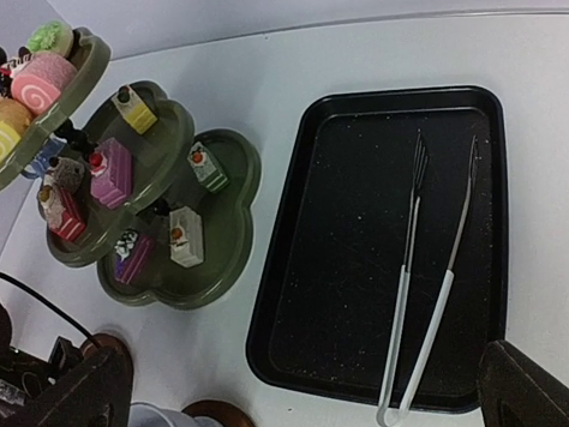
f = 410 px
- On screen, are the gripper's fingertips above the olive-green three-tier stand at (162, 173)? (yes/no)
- no
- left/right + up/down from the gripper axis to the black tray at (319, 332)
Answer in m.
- 0.016 metres to the right / 0.232 metres down
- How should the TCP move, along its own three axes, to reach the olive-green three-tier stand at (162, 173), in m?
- 0.130 metres to the left / 0.082 metres down / 0.267 metres forward
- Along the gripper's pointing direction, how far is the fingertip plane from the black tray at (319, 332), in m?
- 0.211 metres
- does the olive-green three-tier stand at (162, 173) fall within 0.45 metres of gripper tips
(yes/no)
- yes
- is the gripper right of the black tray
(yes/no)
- no
